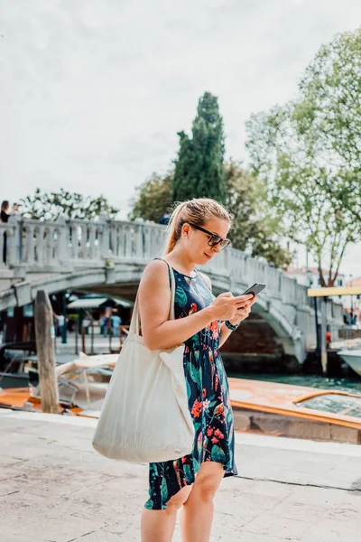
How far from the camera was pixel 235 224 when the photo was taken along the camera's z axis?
2906 centimetres

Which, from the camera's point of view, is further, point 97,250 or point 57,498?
point 97,250

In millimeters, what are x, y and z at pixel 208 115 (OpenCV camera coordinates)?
(1315, -7204, 29109)

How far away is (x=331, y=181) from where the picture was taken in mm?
21438

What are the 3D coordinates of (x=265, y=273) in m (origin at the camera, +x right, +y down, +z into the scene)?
(2.72, 0.07, 20.08)

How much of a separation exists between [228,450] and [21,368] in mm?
12208

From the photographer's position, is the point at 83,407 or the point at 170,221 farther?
the point at 83,407

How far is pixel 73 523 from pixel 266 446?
1.74m

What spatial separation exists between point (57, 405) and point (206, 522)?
21.0 feet

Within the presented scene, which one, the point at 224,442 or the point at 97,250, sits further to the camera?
the point at 97,250

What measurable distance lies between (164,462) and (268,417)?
17.2ft

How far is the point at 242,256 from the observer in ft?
61.1

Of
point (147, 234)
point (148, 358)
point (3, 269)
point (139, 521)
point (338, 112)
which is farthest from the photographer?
point (338, 112)

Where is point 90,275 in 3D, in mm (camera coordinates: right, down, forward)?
(-1822, 101, 12766)

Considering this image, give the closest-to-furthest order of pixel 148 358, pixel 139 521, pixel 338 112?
pixel 148 358, pixel 139 521, pixel 338 112

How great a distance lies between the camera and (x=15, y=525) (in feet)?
8.20

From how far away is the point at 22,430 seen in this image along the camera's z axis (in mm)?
4555

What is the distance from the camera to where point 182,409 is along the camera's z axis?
68.8 inches

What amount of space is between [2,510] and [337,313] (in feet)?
64.2

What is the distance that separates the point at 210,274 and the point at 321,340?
4.77m

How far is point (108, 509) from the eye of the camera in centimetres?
271

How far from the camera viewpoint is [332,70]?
21.0 metres

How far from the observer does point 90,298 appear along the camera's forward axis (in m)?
36.3
